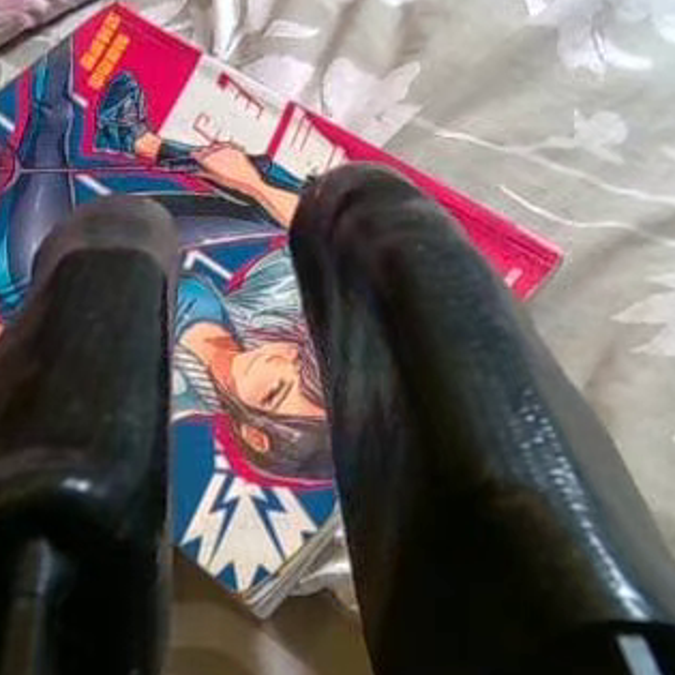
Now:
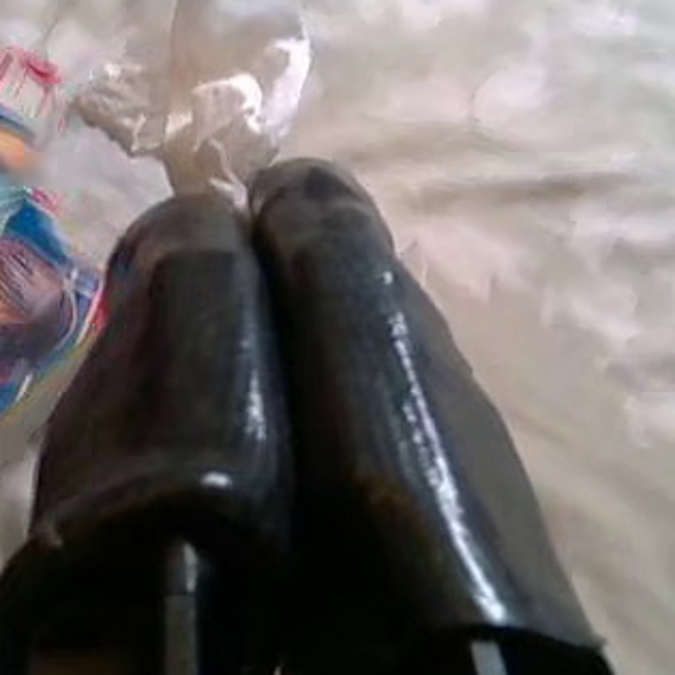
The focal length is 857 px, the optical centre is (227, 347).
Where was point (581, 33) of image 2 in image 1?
out of view
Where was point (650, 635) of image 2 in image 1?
out of view
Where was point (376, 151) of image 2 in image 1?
out of view
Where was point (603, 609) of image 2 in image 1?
out of view
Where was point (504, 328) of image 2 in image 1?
out of view
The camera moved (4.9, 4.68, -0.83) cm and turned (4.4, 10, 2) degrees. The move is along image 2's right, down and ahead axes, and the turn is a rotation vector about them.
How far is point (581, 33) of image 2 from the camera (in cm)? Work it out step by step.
In image 1: out of view, so can't triangulate
Depth: about 37.8 cm
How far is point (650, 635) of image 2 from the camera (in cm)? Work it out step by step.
In image 1: out of view, so can't triangulate
Depth: about 22.4 cm
